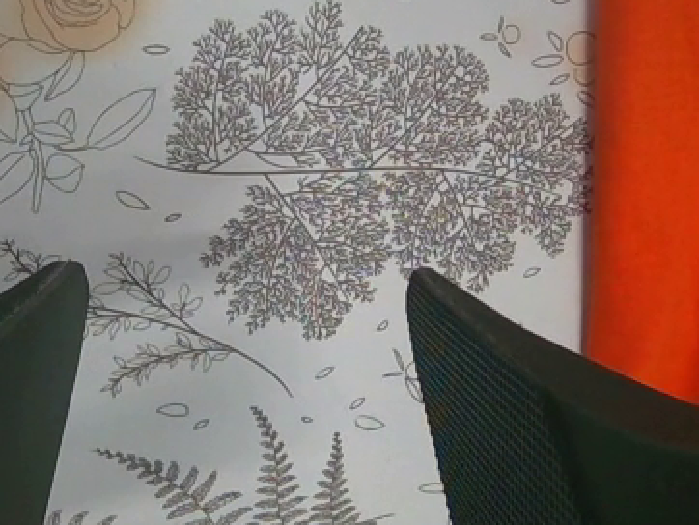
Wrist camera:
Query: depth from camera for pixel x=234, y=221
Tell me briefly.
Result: The distance between the lens and pixel x=234, y=221 is 19.4 cm.
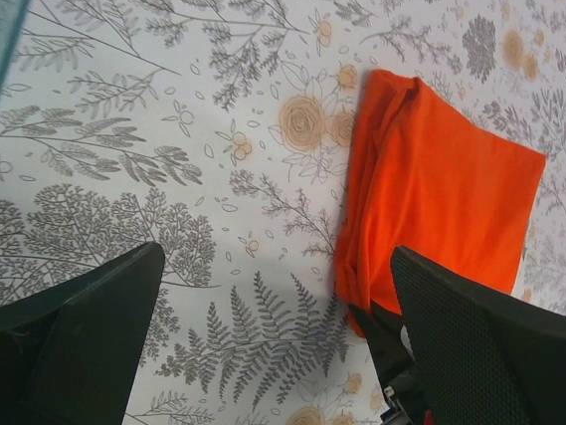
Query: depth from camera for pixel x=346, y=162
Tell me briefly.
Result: The distance between the lens and pixel x=346, y=162 is 30.3 cm.
